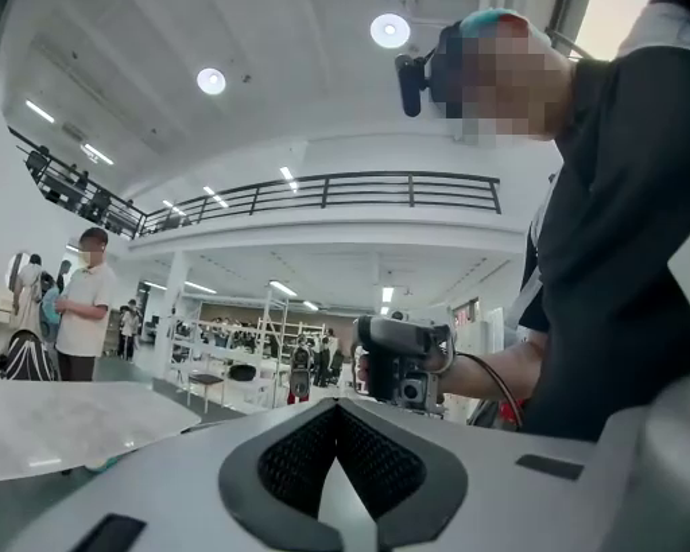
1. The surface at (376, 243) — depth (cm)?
268.7 centimeters
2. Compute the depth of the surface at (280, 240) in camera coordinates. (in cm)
288.0 centimeters
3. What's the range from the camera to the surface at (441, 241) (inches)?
98.5 inches
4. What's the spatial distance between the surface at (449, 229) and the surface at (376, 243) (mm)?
973 millimeters
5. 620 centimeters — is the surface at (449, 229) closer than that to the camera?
Yes
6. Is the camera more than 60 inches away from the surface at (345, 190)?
Yes
